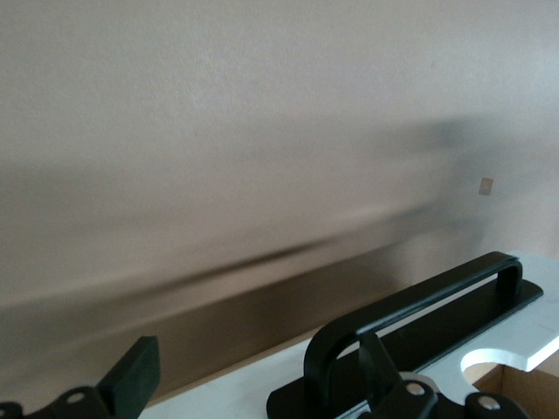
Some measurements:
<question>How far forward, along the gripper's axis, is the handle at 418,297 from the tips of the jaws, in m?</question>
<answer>approx. 0.020m</answer>
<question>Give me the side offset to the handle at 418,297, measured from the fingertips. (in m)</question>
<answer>right by 0.084m</answer>
